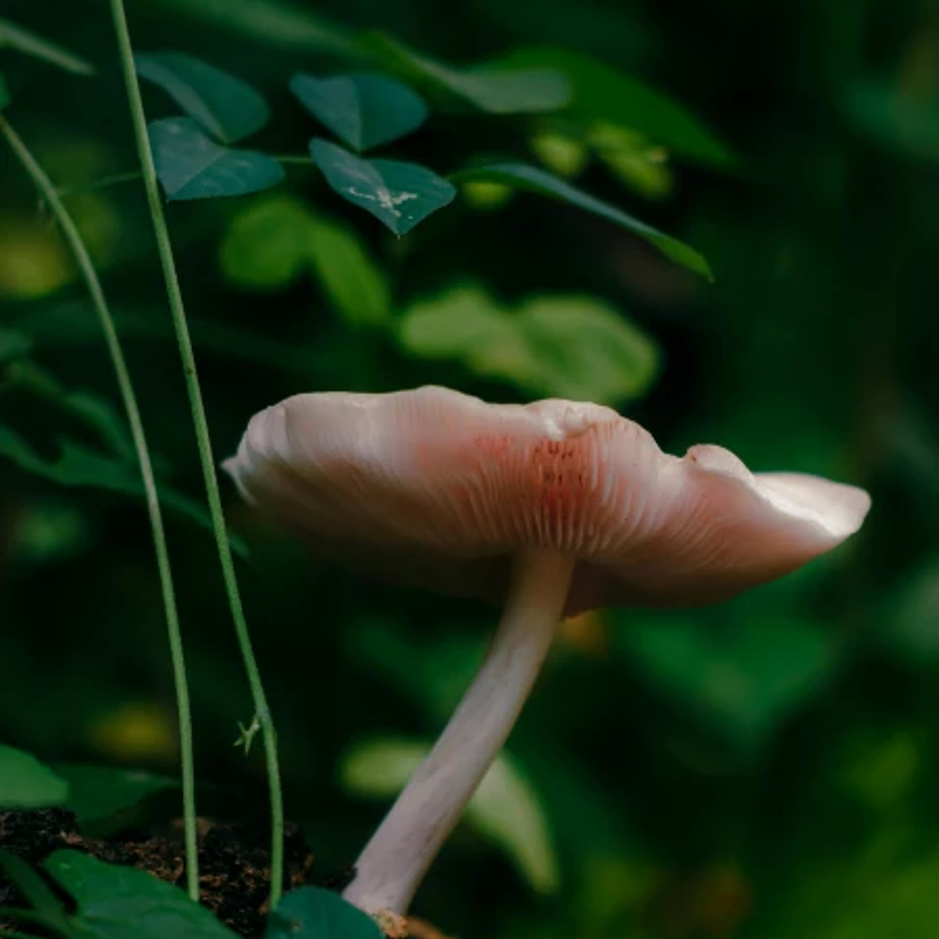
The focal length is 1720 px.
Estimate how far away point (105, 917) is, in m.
0.177
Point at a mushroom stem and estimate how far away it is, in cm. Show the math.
Pixel: (465, 738)
Endpoints: (373, 908), (565, 554)
Apparent size = sqrt((565 - 373)**2 + (908 - 554)**2) = 403 px
True size ~ 5.5 cm
Distance = focal length * true size / apparent size = 1720 * 5.5 / 403 = 23.5 cm
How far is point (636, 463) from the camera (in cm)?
21.5
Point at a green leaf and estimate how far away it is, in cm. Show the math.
Pixel: (581, 202)
Endpoints: (469, 165), (708, 263)
Apparent size = sqrt((708 - 469)**2 + (263 - 165)**2) = 258 px
True size ~ 3.3 cm
Distance = focal length * true size / apparent size = 1720 * 3.3 / 258 = 22.0 cm
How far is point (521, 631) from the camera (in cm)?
24.2
